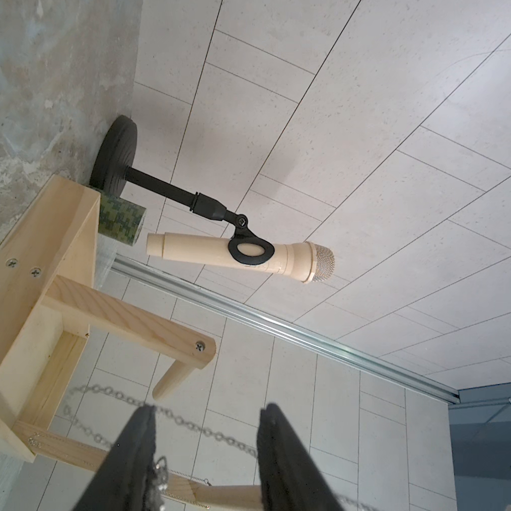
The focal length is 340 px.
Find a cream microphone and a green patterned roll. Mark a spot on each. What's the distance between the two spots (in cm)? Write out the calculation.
Cream microphone: at (198, 249), depth: about 39.0 cm
Green patterned roll: at (122, 220), depth: about 31.8 cm
Offset in the image plane: about 7.6 cm
Depth offset = 39.0 - 31.8 = 7.2 cm
Total distance = sqrt(offset in the image plane^2 + depth offset^2) = sqrt(7.6^2 + 7.2^2) = 10.5 cm
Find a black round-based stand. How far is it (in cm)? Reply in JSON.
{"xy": [114, 157], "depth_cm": 34.2}
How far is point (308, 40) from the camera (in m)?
0.355
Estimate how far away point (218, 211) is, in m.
0.400
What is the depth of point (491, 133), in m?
0.375
